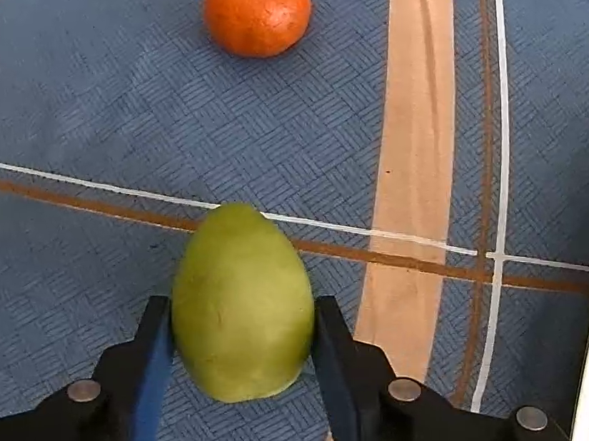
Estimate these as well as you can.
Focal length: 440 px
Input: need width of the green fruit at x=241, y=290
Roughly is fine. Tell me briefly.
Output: 4 centimetres
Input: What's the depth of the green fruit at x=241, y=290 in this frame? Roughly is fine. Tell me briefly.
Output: Looks like 10 centimetres.
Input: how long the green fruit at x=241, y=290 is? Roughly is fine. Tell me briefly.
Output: 5 centimetres, roughly.
